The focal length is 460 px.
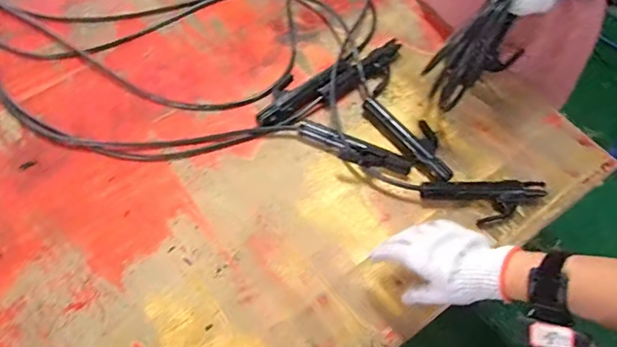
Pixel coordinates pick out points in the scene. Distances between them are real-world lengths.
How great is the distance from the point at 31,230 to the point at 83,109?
8.91 inches

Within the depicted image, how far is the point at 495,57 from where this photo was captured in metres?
0.776

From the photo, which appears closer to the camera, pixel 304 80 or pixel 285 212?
pixel 285 212

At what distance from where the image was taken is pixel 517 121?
803 millimetres

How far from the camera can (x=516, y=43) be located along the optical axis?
0.810m

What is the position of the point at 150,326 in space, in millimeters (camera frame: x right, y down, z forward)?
(-217, 211, 635)

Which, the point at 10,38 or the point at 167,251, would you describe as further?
the point at 10,38

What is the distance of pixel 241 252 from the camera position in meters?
0.690

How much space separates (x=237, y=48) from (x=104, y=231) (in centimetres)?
41.5

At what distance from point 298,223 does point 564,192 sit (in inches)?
17.01

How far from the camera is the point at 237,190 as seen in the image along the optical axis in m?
0.743

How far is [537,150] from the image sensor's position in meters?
0.770

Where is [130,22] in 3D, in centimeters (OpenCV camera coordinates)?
(-35.2, -29.9, 91.8)

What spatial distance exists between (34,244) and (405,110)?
0.635 m

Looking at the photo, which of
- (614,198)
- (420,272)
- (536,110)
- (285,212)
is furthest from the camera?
(614,198)

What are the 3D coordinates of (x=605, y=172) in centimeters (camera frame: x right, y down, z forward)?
(48.6, -0.1, 75.0)

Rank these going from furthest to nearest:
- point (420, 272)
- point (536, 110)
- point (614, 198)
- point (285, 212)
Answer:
point (614, 198) > point (536, 110) > point (285, 212) > point (420, 272)

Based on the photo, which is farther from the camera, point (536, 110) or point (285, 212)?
point (536, 110)

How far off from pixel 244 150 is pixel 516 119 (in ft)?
1.563

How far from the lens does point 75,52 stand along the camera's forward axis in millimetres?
878

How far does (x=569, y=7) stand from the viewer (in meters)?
0.783

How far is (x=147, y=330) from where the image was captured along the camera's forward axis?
24.90 inches

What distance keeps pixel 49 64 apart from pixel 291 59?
44.9 cm
